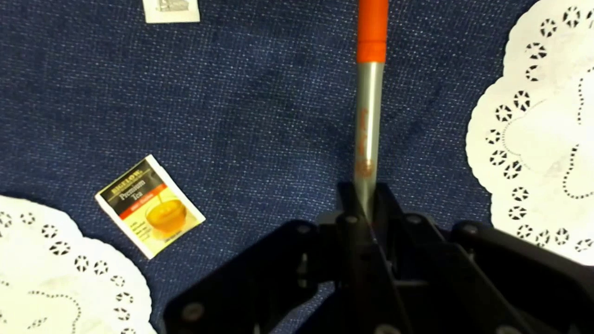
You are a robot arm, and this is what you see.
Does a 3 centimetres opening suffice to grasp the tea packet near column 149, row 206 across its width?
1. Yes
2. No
2
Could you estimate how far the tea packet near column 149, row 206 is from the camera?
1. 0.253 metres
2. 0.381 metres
1
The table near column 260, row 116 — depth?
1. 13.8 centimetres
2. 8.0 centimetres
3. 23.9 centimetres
3
